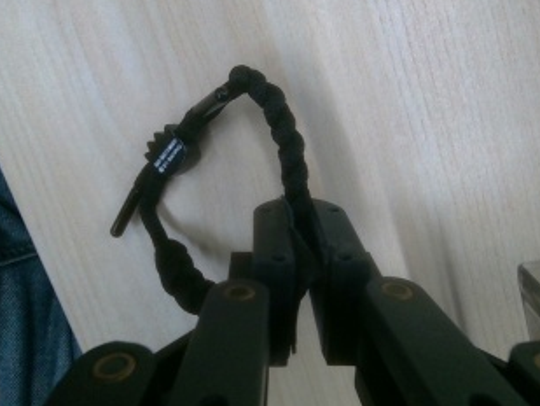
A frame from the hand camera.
- Find the distance between the small black tag and the camera.
- 12.1 cm
